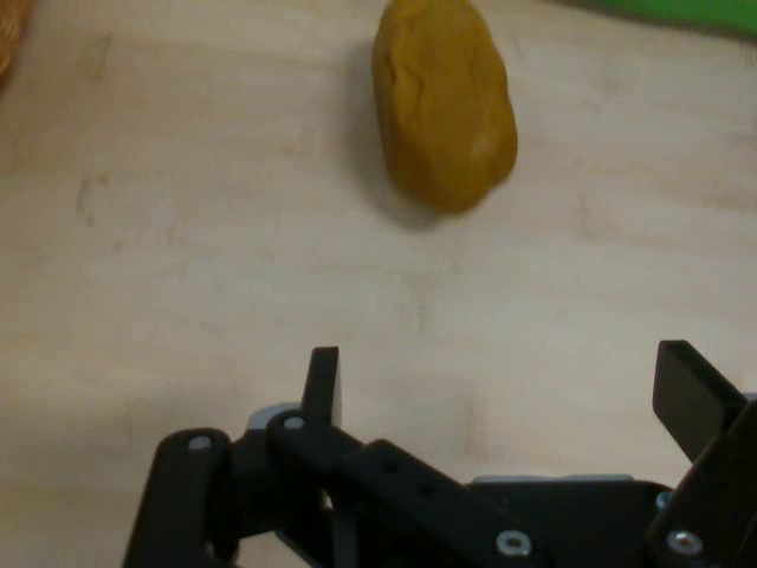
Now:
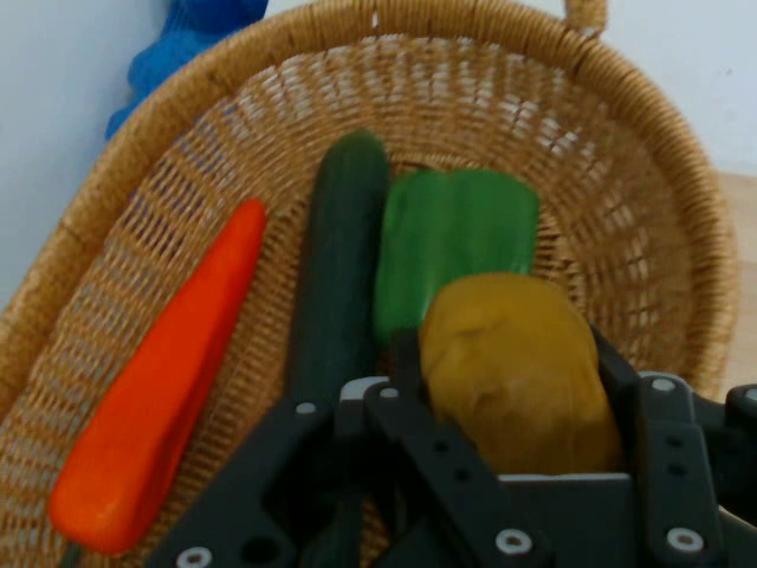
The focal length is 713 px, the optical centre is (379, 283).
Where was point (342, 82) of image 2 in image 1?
out of view
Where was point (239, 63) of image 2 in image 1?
out of view
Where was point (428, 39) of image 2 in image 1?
out of view
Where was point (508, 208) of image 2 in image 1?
out of view
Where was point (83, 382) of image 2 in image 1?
out of view
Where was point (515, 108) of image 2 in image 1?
out of view
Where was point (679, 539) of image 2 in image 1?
on the gripper
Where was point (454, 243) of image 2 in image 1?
out of view
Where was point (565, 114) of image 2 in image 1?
out of view
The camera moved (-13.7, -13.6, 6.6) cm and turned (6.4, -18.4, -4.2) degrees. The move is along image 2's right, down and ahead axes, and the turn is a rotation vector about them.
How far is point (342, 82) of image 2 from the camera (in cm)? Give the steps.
In image 1: out of view, so can't triangulate
Depth ≈ 34.2 cm
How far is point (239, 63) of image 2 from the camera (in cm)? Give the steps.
In image 1: out of view, so can't triangulate
Depth ≈ 32.7 cm
